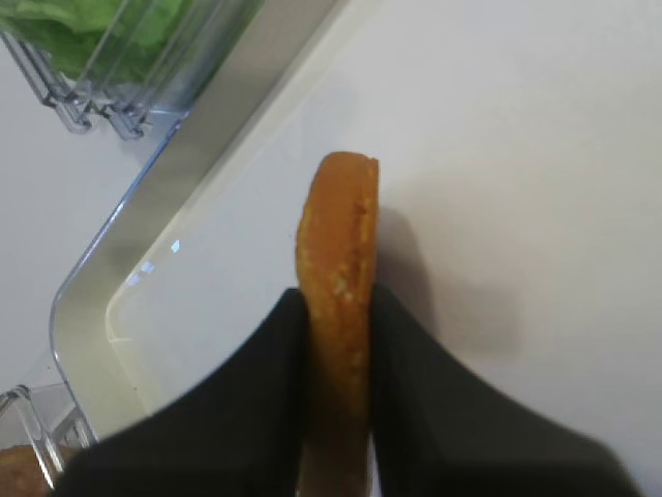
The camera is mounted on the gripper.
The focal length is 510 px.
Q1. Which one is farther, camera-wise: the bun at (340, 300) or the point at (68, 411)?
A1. The point at (68, 411)

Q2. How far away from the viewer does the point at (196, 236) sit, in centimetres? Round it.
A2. 24 centimetres

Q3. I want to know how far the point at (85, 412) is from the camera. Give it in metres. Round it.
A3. 0.25 metres

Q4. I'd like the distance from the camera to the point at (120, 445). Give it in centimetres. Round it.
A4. 6 centimetres

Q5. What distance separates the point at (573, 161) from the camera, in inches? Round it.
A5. 6 inches

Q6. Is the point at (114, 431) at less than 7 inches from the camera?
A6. Nope

